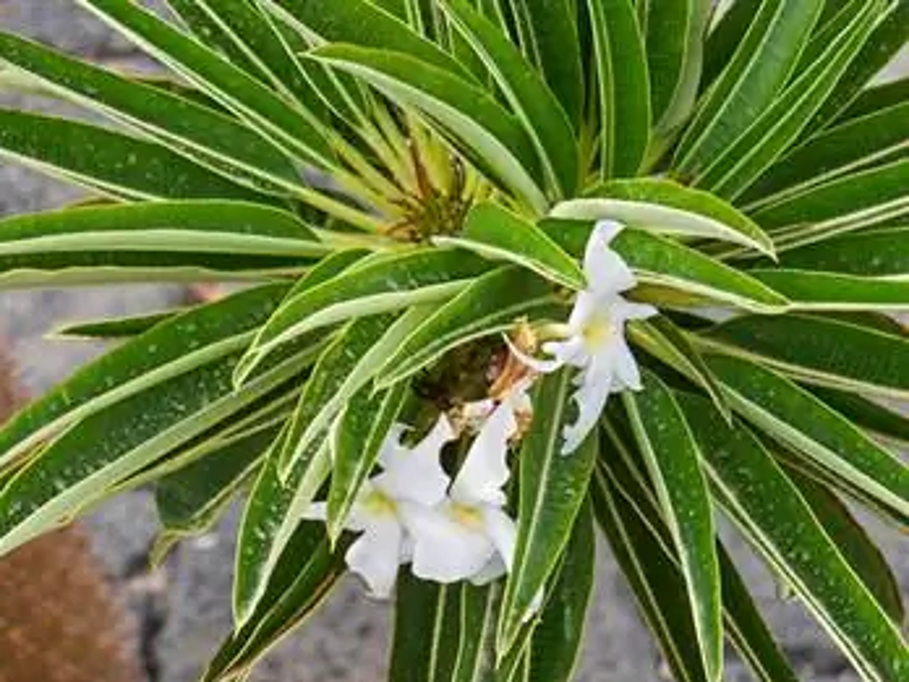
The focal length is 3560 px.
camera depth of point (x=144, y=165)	1.43 m
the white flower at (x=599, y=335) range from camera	1.27 m
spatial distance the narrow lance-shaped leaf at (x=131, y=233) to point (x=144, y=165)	0.10 m
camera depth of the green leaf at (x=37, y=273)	1.36 m
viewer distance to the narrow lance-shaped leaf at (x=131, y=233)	1.33 m
